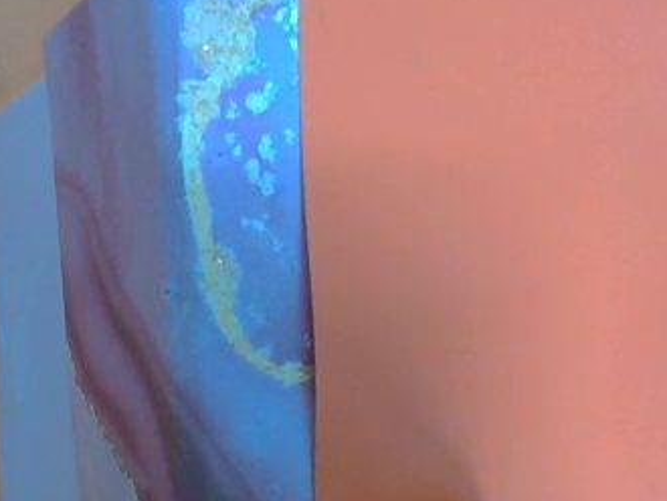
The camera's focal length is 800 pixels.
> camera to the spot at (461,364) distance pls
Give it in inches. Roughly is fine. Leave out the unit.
4
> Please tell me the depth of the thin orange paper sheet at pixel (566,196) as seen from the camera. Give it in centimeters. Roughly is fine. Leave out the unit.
11
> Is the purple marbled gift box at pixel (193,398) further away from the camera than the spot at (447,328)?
no
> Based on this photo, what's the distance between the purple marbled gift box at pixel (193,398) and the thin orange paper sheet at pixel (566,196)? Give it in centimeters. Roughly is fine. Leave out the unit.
6
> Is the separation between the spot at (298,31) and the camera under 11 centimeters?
yes
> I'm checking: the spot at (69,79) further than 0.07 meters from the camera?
yes
